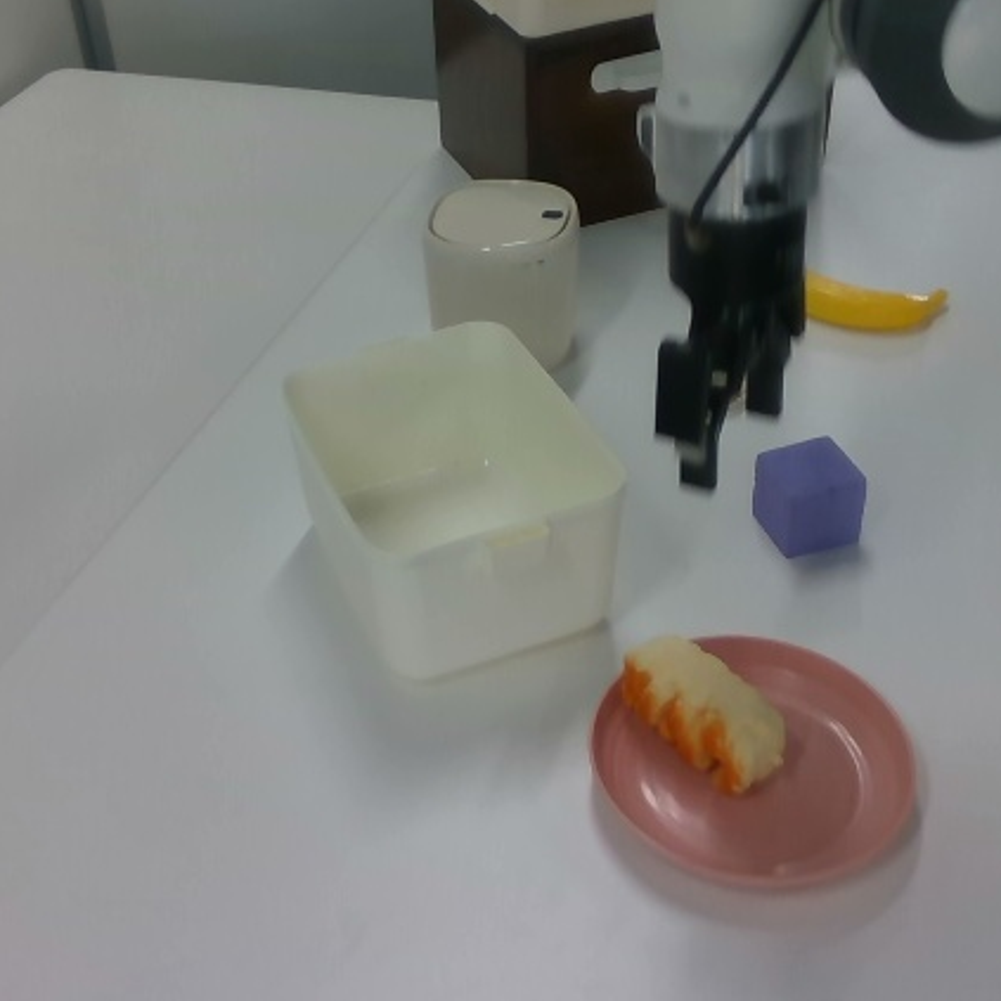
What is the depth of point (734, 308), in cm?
79.4
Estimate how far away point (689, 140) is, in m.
0.739
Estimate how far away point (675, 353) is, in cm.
78.0
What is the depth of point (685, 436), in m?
0.796
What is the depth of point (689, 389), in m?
0.782
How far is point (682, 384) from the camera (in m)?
0.788
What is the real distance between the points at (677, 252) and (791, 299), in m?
0.115
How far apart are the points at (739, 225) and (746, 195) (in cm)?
2.9
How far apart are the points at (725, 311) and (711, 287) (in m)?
0.016
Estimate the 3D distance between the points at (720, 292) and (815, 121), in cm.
10.2
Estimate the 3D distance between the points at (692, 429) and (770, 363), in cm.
12.0
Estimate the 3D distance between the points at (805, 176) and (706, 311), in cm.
9.0
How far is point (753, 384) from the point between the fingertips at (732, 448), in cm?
4.8
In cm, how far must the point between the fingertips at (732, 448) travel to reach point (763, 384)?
4.9
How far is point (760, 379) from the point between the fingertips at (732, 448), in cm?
5.0
